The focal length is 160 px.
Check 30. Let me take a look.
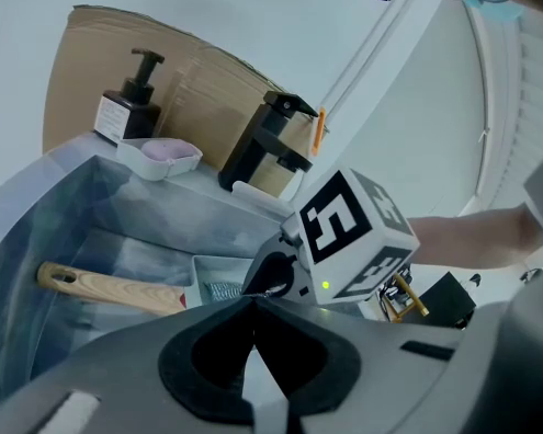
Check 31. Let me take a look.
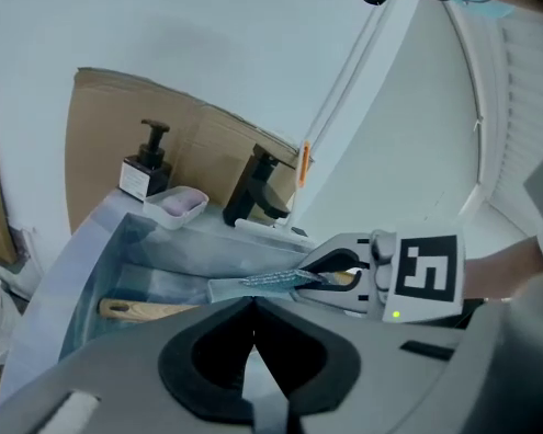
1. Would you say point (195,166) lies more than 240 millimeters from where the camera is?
yep
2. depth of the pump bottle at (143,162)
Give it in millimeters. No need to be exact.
223 millimeters
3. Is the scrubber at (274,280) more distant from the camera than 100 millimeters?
yep
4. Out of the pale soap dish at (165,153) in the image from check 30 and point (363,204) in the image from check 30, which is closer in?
point (363,204) in the image from check 30
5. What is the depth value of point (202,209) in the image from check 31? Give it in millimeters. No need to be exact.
322 millimeters
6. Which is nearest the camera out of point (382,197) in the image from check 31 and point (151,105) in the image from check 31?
point (151,105) in the image from check 31
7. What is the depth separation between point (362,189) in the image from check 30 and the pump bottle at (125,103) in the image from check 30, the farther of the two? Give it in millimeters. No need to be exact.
39 millimeters
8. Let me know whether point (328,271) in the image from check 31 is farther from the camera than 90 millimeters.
yep
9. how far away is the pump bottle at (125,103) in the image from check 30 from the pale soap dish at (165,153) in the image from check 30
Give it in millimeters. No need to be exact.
91 millimeters
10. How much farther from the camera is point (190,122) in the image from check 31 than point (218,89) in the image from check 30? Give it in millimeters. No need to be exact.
45 millimeters
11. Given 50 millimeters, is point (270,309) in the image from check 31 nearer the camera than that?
nope
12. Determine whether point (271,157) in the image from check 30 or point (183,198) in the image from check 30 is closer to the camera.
point (183,198) in the image from check 30
